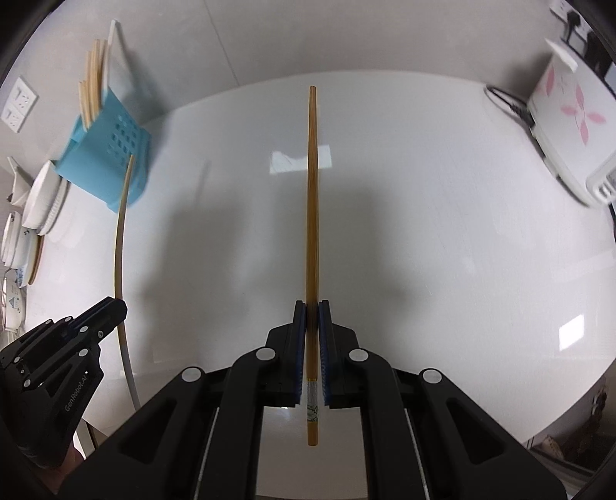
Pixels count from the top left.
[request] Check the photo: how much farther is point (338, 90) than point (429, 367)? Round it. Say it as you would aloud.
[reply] ten centimetres
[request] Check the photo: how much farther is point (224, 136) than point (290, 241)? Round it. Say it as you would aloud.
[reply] five centimetres
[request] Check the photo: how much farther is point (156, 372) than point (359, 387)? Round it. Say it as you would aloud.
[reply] twelve centimetres
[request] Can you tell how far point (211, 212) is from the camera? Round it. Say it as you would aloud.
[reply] twenty-three centimetres
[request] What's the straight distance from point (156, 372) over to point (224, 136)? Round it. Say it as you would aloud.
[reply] twenty-nine centimetres
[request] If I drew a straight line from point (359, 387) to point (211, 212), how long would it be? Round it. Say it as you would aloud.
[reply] twenty-two centimetres
